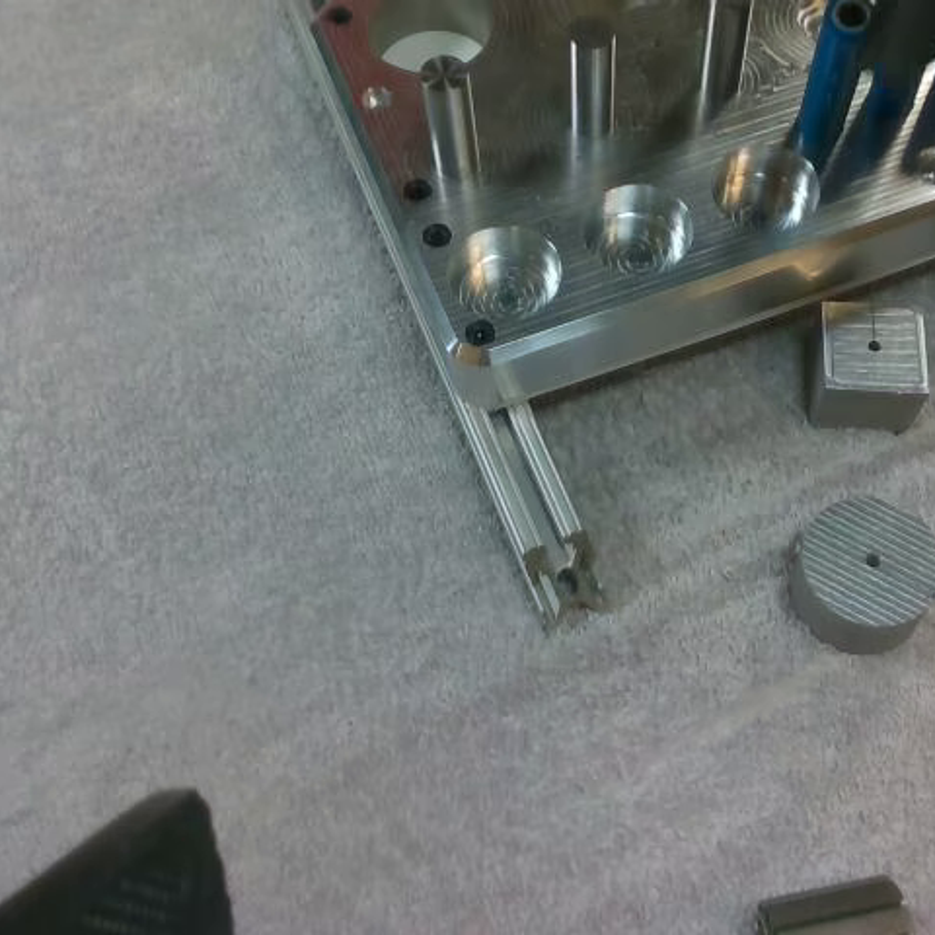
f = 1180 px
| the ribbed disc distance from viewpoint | 0.407 m |
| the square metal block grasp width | 0.044 m |
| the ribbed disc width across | 0.051 m |
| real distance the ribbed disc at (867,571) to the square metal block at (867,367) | 0.082 m |
